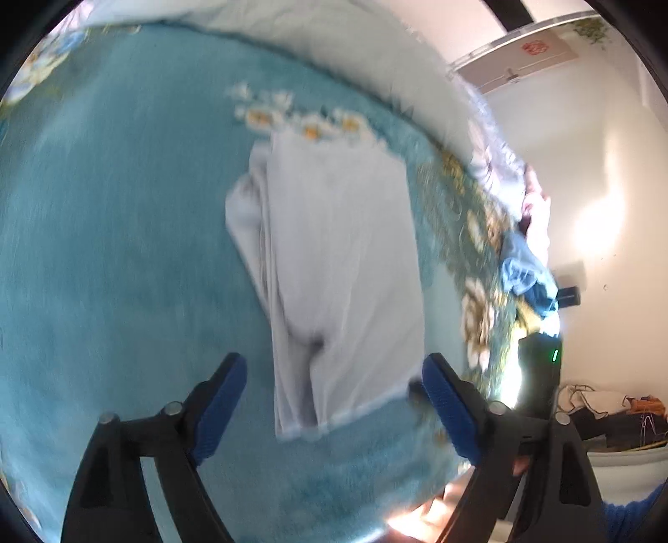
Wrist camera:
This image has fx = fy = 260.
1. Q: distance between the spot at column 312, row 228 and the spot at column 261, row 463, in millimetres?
185
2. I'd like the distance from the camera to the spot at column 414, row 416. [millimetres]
255
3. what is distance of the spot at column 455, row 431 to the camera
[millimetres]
74
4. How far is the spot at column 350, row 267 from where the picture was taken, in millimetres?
210
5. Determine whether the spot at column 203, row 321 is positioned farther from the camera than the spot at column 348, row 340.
No
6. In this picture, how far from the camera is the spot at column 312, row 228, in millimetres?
194
